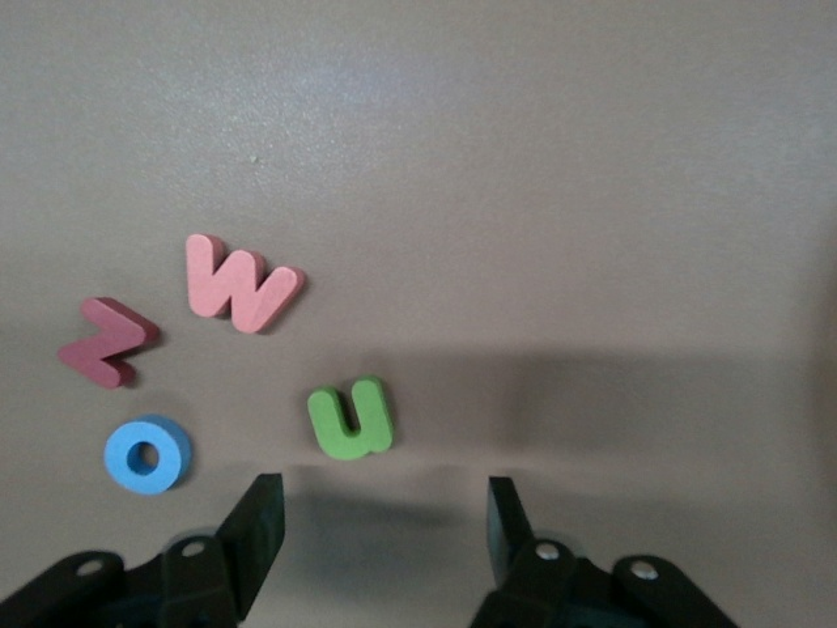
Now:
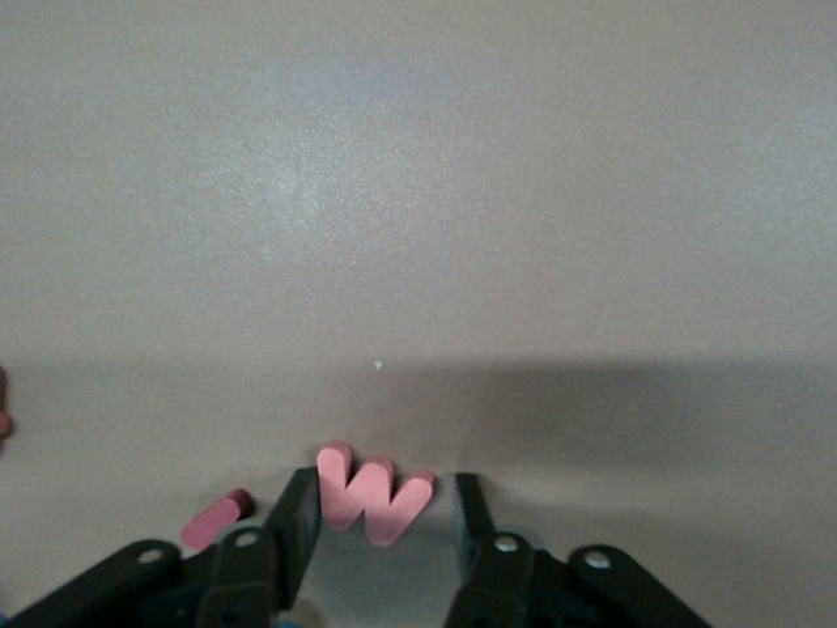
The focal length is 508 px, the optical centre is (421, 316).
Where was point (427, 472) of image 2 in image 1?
[296, 268]
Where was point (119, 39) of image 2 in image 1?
out of view
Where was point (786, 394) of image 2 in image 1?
[636, 205]
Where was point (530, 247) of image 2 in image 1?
[404, 48]
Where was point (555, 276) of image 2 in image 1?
[427, 78]
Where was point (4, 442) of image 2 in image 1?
out of view
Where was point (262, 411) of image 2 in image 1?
[136, 203]
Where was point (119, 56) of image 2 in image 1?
out of view
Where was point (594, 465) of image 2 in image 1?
[456, 266]
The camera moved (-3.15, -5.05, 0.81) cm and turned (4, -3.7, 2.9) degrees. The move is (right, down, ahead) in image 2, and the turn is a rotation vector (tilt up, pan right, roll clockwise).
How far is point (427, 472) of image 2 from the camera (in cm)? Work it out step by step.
In image 1: (296, 268)
Lens distortion: small
Corrected for the turn = (296, 268) rotated by (-4, 3.7, -2.9) degrees = (329, 309)
Disparity in y = 309 − 472 = -163 px
Pixels from centre = 309 − 316 = -7 px
Depth = (focal length × move down − pixels from centre × move ahead) ÷ disparity = (508 × (-5.05) − (-7) × 0.81) ÷ (-163) = (-2565.4 − (-5.67)) ÷ (-163) = -2559.73 ÷ (-163) = 15.7 cm
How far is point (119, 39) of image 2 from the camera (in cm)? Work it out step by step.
In image 1: out of view, so can't triangulate
Depth by eye ≈ 16.0 cm
